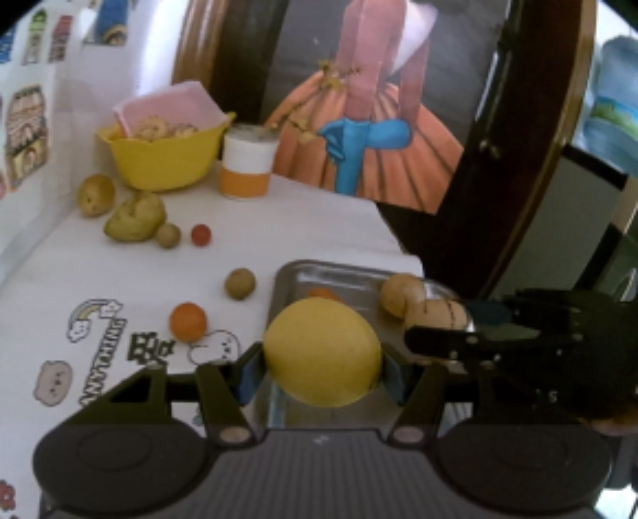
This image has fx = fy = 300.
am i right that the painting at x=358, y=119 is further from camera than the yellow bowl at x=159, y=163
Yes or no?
Yes.
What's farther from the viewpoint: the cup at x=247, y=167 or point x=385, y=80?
Point x=385, y=80.
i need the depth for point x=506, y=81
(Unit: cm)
61.9 cm.
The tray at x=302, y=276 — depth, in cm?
29.7 cm.
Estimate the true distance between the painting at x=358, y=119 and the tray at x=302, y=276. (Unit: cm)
57.6 cm.
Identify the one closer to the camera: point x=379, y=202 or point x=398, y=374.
Point x=398, y=374.
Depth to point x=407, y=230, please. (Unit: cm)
91.7 cm.
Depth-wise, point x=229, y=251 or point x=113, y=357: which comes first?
Point x=113, y=357.
